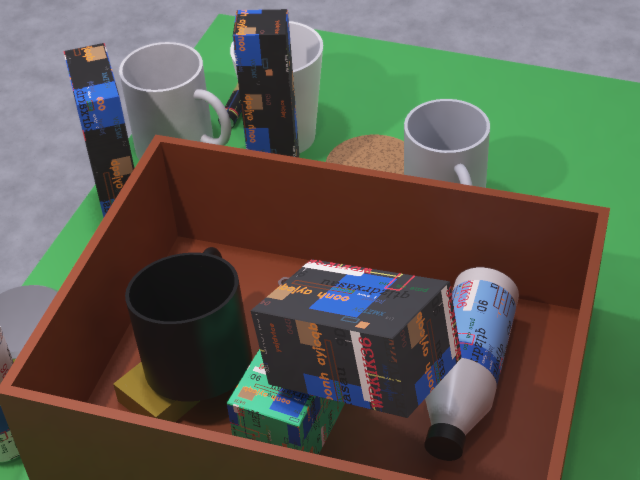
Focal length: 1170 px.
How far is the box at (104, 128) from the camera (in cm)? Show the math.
Real span ≈ 3.6 cm
Edge pixels: (83, 134), (124, 124)
Apparent span = √((124 - 83)² + (134 - 124)²) = 42 px
Distance from the camera = focal length · real span / apparent span = 1170 · 3.6 / 42 = 100.3 cm
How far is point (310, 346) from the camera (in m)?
0.83
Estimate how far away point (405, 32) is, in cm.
293.9
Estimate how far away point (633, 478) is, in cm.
90.6
